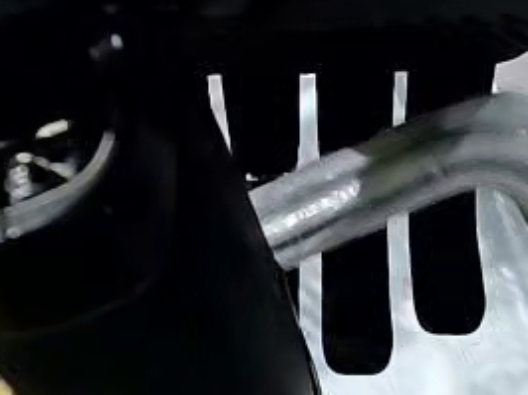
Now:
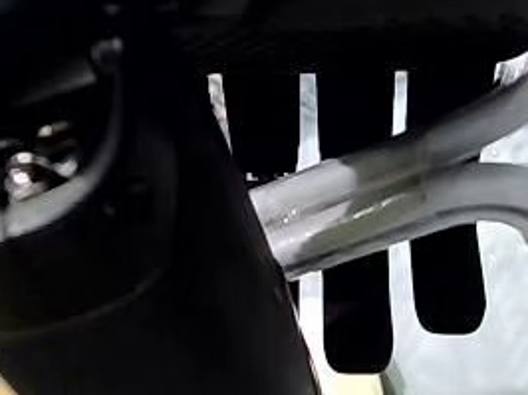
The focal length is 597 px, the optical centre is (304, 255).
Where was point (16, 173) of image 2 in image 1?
on the gripper
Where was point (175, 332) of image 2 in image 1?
on the gripper
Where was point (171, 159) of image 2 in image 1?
on the gripper
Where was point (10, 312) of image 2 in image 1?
on the gripper
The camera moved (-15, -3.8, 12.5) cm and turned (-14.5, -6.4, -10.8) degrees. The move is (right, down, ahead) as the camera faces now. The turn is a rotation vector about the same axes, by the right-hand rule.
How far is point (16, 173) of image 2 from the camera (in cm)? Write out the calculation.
In image 1: it moves with the camera, so can't triangulate
Depth by eye ~ 5.3 cm
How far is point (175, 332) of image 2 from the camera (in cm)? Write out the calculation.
In image 1: it moves with the camera, so can't triangulate
Depth by eye ~ 6.1 cm
